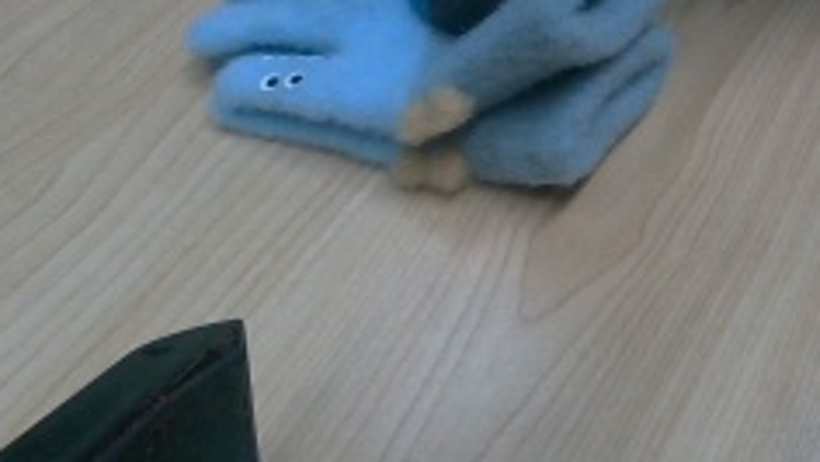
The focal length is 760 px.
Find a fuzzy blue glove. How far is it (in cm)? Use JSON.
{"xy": [345, 78], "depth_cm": 18.2}
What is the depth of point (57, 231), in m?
0.177
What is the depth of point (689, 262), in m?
0.162
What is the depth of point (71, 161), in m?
0.191
